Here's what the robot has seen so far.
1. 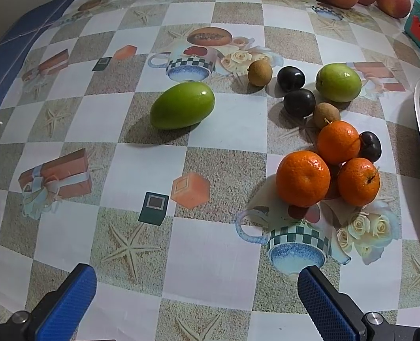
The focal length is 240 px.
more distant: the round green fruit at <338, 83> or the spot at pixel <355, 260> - The round green fruit at <338, 83>.
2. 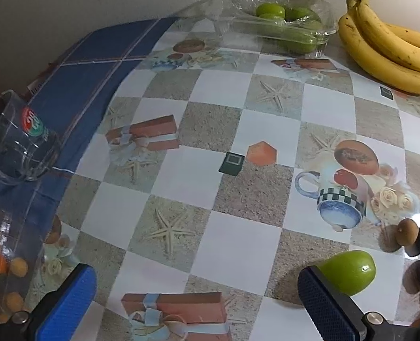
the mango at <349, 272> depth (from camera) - 0.147 m.
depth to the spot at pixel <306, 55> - 0.311 m.
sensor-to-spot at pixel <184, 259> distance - 0.204 m.
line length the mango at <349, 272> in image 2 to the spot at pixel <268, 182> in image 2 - 0.112 m.
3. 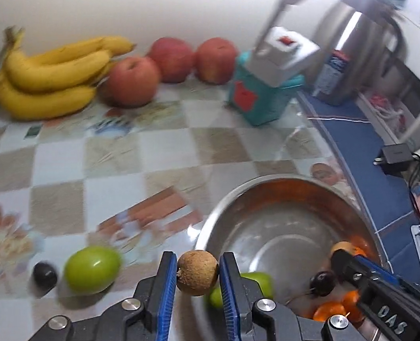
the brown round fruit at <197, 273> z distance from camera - 0.114 m.
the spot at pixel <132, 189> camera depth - 0.248 m.
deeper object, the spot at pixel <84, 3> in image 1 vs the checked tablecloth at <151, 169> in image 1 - The spot at pixel <84, 3> in image 1.
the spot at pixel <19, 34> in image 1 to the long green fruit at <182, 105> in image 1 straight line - 0.532 m.
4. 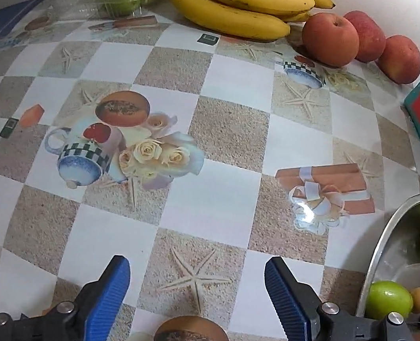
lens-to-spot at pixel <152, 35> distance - 0.254 m.
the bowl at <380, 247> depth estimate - 0.144 m.
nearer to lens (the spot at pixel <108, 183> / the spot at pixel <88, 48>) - The spot at pixel <108, 183>.
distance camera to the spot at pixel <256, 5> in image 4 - 0.230 m.
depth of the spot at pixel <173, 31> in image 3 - 0.377 m.
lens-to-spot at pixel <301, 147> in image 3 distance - 0.349 m.
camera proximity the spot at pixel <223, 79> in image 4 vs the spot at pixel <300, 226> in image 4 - The spot at pixel <300, 226> in image 4.
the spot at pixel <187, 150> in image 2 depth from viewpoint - 0.258 m.
